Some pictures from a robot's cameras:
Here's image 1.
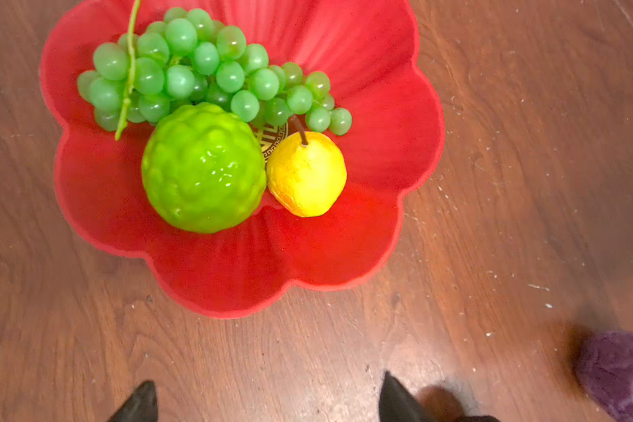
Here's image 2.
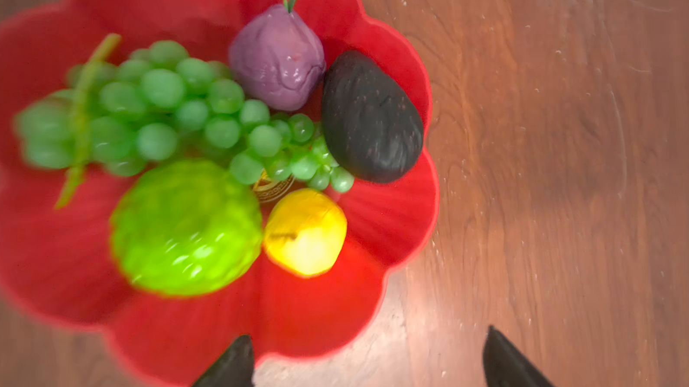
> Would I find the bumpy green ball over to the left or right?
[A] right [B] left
B
